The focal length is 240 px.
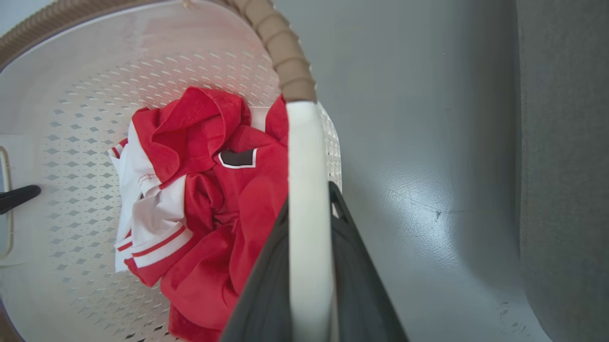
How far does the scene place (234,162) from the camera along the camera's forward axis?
0.572 feet

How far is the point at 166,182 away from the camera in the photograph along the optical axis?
0.632ft

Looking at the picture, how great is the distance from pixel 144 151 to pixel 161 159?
0.056ft

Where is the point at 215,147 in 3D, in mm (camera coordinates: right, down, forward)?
(-70, -18, 185)

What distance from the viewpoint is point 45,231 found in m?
0.191

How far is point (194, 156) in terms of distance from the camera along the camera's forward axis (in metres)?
0.195

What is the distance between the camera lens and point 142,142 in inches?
7.53

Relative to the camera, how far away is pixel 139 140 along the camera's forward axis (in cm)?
19.3

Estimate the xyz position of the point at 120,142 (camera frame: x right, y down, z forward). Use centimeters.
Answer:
(-17.7, -2.7, 22.1)

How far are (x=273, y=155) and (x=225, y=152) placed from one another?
1.70 inches

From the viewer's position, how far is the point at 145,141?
190mm

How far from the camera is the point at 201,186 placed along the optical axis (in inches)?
7.53

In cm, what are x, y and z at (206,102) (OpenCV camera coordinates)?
(-7.7, -5.4, 18.3)

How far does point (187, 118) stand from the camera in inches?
7.33
